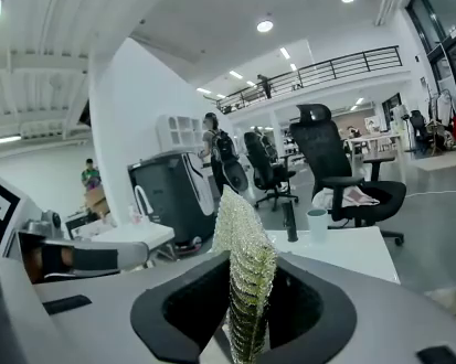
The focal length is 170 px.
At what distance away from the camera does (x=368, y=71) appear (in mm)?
3453

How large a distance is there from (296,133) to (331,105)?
17.278ft

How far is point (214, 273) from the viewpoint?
0.084 m

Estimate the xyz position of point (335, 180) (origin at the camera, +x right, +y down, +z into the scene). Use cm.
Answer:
(57.9, -0.3, 78.9)

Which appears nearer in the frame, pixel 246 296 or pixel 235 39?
pixel 246 296

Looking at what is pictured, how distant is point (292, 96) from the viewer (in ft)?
16.448

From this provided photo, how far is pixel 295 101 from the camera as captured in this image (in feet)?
16.644

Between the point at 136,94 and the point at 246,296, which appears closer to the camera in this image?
the point at 246,296

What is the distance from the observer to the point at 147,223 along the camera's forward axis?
4.038ft

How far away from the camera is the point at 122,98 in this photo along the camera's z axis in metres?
2.366

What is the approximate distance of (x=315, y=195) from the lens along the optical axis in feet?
3.282

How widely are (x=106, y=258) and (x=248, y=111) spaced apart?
21.080 feet

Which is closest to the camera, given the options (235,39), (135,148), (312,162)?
(312,162)

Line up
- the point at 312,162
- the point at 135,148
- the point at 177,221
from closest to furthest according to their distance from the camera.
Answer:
the point at 312,162 < the point at 177,221 < the point at 135,148

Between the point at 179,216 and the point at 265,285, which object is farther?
the point at 179,216

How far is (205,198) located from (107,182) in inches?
42.70

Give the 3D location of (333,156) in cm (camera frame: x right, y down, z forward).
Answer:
(76.5, -18.5, 107.2)

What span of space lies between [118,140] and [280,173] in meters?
2.066

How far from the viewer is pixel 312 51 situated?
4.250m

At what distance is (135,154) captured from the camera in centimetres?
249.8

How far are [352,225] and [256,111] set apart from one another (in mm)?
5562

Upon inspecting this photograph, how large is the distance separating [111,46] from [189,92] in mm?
2561

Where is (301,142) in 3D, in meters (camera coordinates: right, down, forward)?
(0.506, -0.268, 1.056)
